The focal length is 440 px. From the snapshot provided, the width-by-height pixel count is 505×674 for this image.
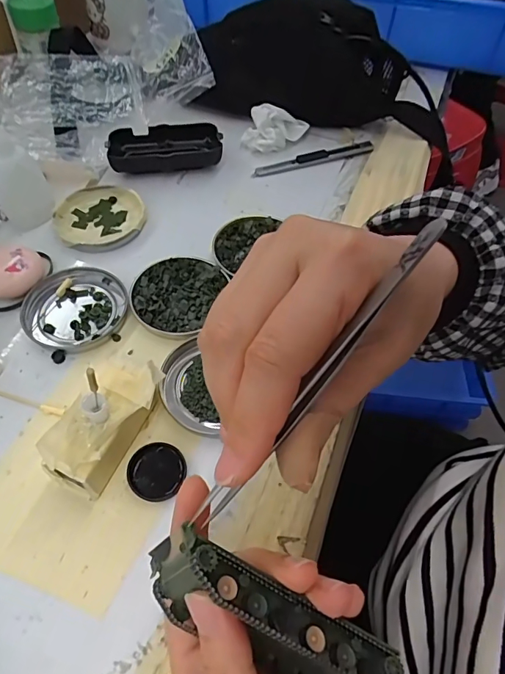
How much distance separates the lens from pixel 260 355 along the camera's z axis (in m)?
0.135

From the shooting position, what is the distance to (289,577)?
160 mm

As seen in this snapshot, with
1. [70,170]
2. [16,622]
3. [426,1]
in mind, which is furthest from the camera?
[426,1]

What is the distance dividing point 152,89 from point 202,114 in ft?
0.199

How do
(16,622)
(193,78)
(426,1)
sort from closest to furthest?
1. (16,622)
2. (193,78)
3. (426,1)

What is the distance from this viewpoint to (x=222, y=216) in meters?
0.444

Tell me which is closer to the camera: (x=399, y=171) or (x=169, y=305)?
(x=169, y=305)

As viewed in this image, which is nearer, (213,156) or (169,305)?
(169,305)

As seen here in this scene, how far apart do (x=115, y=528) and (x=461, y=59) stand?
25.44 inches

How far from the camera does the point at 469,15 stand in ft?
1.716

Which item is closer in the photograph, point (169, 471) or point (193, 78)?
point (169, 471)

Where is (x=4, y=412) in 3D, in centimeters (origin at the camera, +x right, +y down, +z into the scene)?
(-16.9, 5.2, 29.2)

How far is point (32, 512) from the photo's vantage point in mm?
256

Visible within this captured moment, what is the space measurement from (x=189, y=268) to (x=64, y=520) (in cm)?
20.8

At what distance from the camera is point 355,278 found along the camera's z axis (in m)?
0.140

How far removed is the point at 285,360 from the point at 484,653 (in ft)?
0.585

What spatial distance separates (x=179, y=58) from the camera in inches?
19.50

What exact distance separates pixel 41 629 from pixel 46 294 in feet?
0.775

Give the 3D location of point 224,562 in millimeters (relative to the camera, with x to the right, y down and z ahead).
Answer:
(-11, 83, 159)

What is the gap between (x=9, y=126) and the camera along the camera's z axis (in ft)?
1.460

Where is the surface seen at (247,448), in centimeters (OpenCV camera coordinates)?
(-0.2, 3.5, 13.8)

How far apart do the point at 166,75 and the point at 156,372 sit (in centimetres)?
37.5

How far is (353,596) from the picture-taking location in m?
0.158
